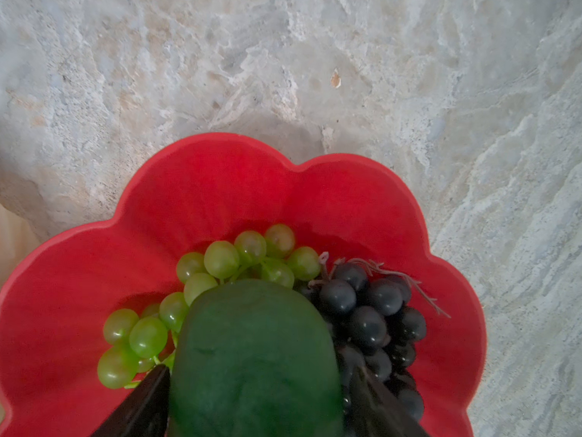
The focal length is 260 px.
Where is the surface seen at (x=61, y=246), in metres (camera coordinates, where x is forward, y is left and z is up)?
(0.099, 0.099, -0.011)

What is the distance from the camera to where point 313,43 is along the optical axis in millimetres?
189

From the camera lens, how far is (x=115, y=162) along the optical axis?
0.15 m

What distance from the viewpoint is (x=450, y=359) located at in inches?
6.57

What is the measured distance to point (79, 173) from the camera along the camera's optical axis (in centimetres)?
14.3

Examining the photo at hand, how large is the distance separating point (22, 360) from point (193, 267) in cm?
8.2

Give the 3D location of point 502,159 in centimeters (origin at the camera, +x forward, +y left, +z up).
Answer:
(23.6, -16.7, 4.4)

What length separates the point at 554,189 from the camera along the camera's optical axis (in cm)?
25.2

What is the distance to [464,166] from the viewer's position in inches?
8.86

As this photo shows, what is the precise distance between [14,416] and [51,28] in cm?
19.2

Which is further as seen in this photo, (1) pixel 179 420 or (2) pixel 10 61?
(2) pixel 10 61

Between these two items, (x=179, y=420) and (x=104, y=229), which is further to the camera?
(x=104, y=229)

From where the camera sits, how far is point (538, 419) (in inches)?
9.65

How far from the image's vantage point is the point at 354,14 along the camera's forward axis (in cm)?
19.9

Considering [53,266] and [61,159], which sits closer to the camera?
[53,266]

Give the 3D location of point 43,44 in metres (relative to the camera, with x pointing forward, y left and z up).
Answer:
(0.139, 0.147, 0.097)

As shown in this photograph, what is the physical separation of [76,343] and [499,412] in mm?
315

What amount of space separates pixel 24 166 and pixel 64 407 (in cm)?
12.6

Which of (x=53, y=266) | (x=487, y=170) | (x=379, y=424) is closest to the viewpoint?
(x=379, y=424)

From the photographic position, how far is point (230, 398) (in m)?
0.08

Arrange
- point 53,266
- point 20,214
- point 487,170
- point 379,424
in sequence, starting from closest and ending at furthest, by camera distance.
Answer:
point 379,424 < point 53,266 < point 20,214 < point 487,170

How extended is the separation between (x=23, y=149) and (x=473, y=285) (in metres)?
0.33

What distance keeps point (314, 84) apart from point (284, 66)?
0.078 ft
